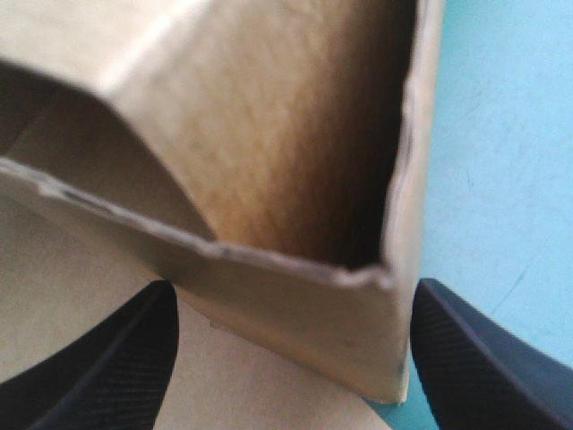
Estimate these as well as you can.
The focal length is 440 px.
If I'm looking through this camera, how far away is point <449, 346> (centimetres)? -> 9.6 cm
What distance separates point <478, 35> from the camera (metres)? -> 0.269 m
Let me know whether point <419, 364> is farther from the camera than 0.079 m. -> yep
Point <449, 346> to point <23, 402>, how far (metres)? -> 0.080 m
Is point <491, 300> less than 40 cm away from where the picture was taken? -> yep
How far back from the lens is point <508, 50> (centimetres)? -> 26.1 cm
